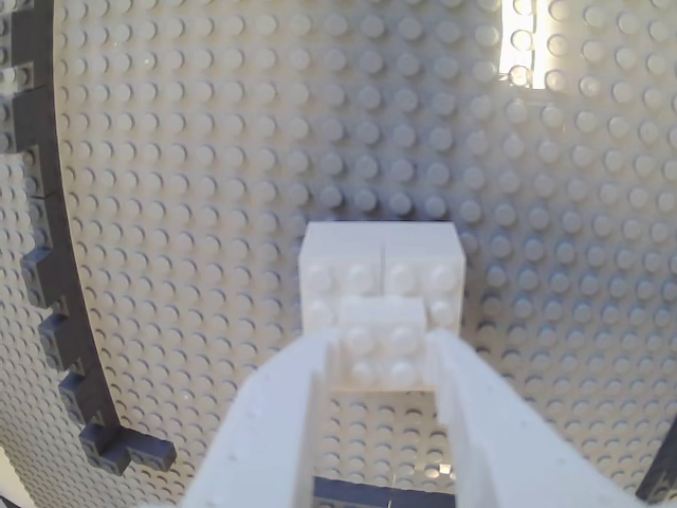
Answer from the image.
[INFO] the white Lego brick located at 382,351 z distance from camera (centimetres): 11.3
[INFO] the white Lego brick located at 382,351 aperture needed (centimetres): 1.6
